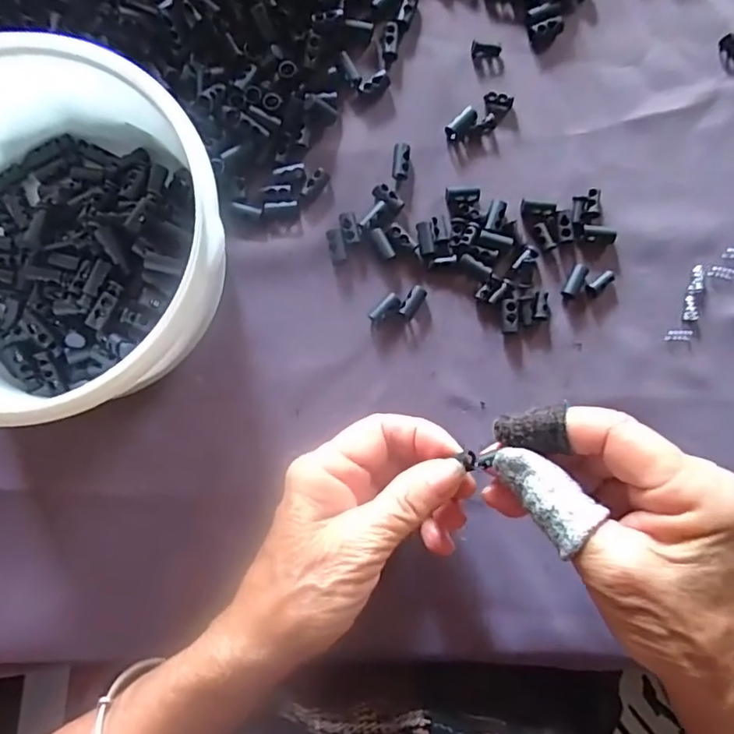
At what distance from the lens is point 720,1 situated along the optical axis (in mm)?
311

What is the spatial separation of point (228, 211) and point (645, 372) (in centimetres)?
24.3

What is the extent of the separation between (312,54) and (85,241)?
156mm

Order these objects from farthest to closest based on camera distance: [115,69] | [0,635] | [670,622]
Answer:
1. [0,635]
2. [115,69]
3. [670,622]

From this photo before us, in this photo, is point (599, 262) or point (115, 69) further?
point (599, 262)

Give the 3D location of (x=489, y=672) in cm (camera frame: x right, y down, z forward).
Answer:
(10.3, 25.6, 45.1)

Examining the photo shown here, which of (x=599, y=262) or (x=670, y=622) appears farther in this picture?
(x=599, y=262)

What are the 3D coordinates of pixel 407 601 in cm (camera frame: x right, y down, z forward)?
(2.1, 12.3, 28.2)

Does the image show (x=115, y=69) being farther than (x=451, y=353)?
No

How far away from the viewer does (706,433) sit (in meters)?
0.294

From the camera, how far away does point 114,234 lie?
0.860 feet

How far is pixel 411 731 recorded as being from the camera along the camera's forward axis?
27.6cm

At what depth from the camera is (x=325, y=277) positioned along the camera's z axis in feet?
0.980

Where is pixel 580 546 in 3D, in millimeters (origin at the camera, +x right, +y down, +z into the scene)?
(78, 65, 196)

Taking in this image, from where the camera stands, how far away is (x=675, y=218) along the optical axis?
11.93 inches

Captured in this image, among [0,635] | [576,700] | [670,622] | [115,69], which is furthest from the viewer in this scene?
[576,700]

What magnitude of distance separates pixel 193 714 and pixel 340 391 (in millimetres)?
158

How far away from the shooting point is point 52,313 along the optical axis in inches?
10.83

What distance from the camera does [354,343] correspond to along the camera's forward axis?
296 mm

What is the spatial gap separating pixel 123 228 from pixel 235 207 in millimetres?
59

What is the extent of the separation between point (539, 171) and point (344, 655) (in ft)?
0.913

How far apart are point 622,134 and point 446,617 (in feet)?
0.932

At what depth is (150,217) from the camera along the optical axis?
264 millimetres
